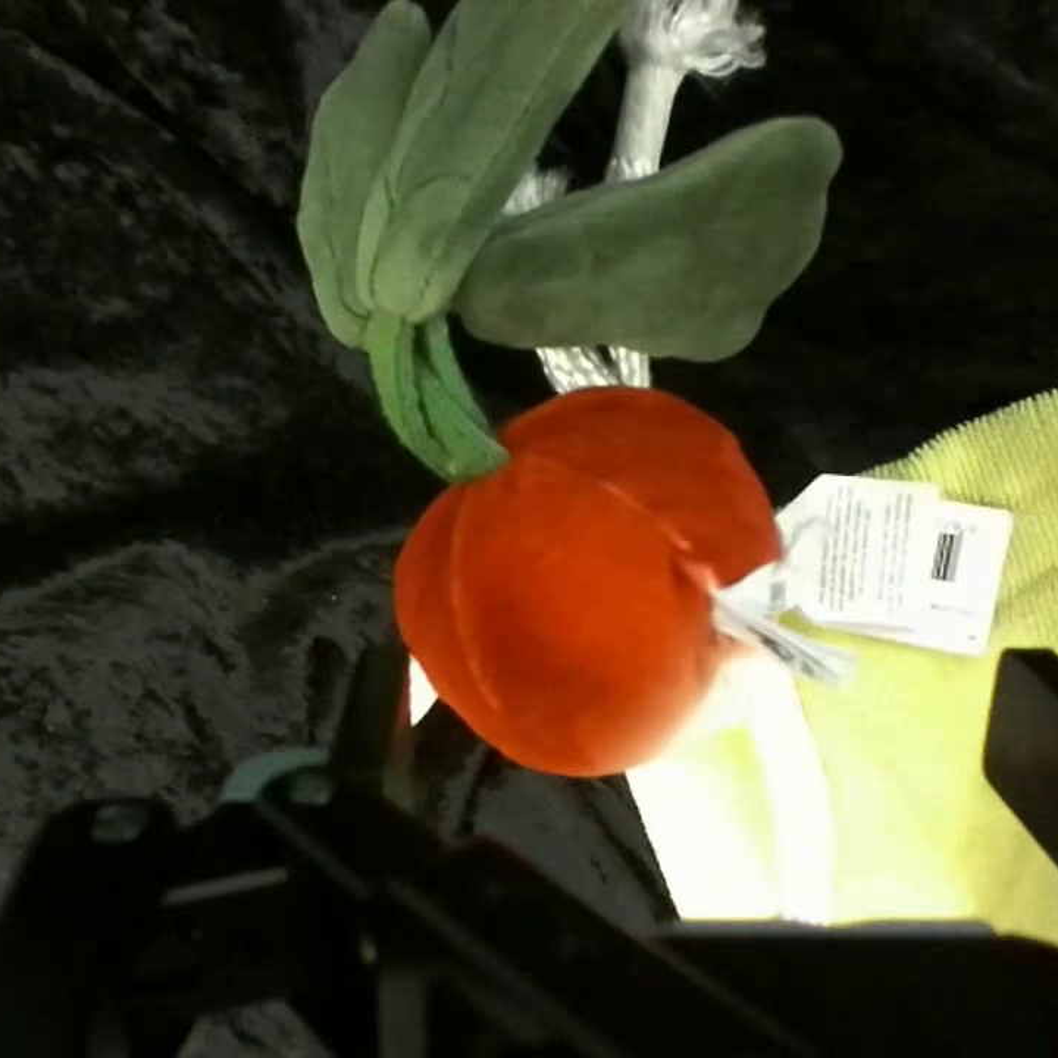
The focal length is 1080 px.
Query: Is the red-orange plush ball positioned on the right or on the left of the tag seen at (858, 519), as seen in the image?
Result: left
Query: Does the red-orange plush ball stay within the width that fits between gripper fingers opened to 10 centimetres?
Result: Yes
